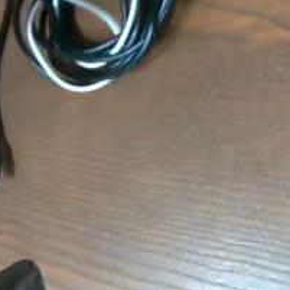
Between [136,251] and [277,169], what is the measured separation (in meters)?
0.103

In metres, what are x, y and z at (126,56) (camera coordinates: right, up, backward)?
(-0.010, 0.055, -0.300)

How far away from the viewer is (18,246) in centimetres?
34.5

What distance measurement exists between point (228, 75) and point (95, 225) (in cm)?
12.8

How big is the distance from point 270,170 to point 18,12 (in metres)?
0.218

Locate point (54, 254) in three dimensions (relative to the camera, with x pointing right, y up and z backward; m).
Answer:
(-0.056, -0.071, -0.331)

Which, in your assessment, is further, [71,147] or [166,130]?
[71,147]

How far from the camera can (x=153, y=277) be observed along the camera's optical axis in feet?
0.973

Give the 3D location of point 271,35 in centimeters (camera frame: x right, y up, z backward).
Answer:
(7.6, 6.7, -27.4)

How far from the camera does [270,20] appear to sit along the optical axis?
10.84 inches

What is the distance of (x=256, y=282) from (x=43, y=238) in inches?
5.75

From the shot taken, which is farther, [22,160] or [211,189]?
[22,160]

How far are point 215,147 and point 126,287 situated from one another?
0.103 metres

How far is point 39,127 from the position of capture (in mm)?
347

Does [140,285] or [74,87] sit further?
[74,87]

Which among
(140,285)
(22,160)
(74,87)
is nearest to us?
(140,285)

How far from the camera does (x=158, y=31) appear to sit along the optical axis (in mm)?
297

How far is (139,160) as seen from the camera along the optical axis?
30.9 centimetres

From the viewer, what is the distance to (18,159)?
1.157 feet

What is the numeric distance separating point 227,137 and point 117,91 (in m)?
0.083

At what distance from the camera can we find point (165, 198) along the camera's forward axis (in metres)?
0.298

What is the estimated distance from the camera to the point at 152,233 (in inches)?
11.80

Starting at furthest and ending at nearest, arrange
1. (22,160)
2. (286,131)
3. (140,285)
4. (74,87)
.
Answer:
(22,160), (74,87), (140,285), (286,131)
